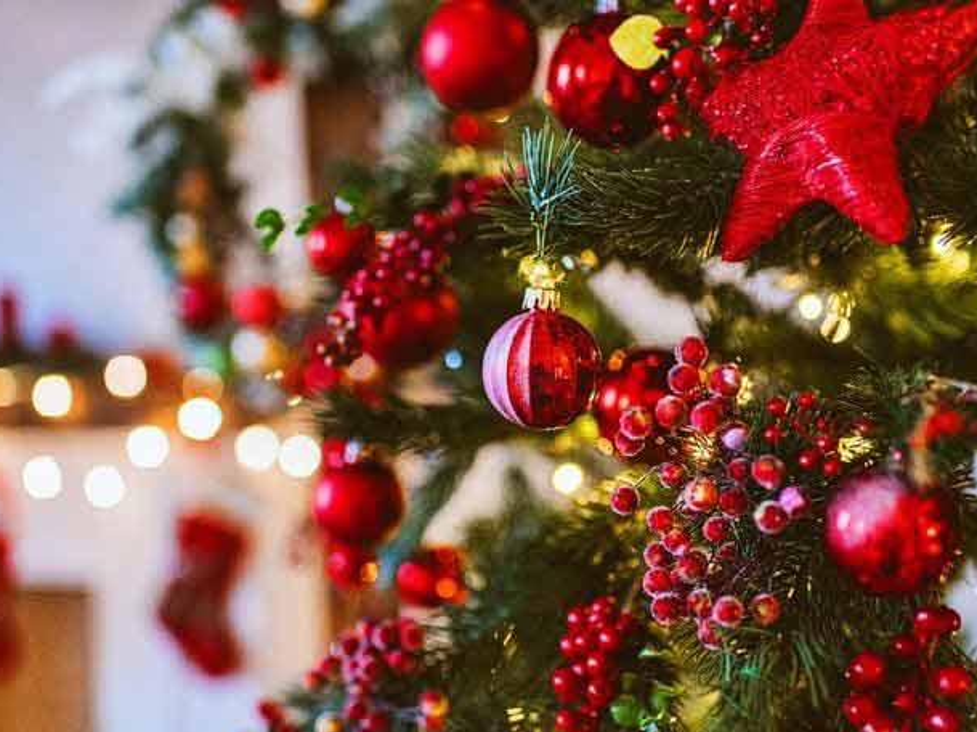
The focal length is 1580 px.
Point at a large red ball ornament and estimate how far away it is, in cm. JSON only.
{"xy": [599, 87], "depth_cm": 79.3}
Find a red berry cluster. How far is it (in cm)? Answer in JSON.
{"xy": [721, 488], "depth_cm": 71.3}
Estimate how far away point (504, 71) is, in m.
0.89
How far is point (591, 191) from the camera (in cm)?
75.0
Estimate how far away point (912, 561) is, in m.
0.68
